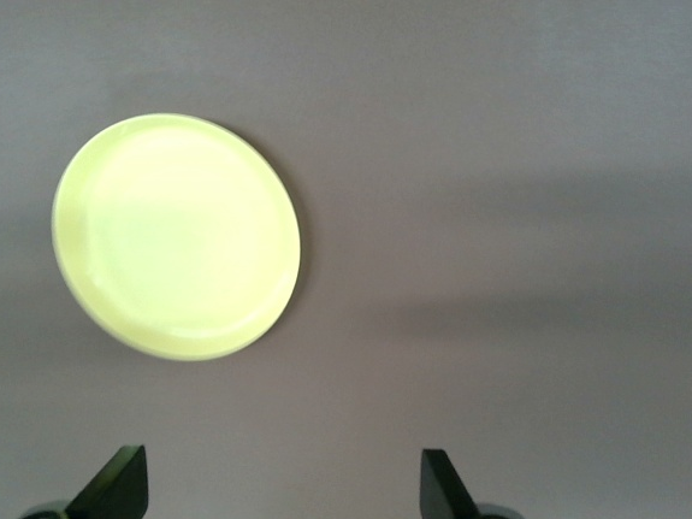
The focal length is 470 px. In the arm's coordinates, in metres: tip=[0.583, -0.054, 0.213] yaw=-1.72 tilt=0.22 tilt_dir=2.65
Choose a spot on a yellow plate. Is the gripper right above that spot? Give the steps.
Yellow plate: at (176, 240)
Going straight down, the gripper lands at: (322, 282)
Offset right in the image ~ -0.111 m
Offset up in the image ~ 0.034 m
Image right, in the arm's axes = (cos(yaw), sin(yaw)) = (cos(-1.72), sin(-1.72)) = (-0.149, -0.989)
Image up, in the arm's axes = (-sin(yaw), cos(yaw)) = (0.989, -0.149)
Move = offset right * image right + offset up * image up = -0.111 * (-0.149, -0.989) + 0.034 * (0.989, -0.149) = (0.050, 0.105) m
Target = tip + move = (0.583, -0.054) + (0.050, 0.105) = (0.633, 0.051) m
Distance to move = sqrt(0.050**2 + 0.105**2) = 0.116 m
Lined up (within 0.02 m)? 0.116 >= 0.02, so no
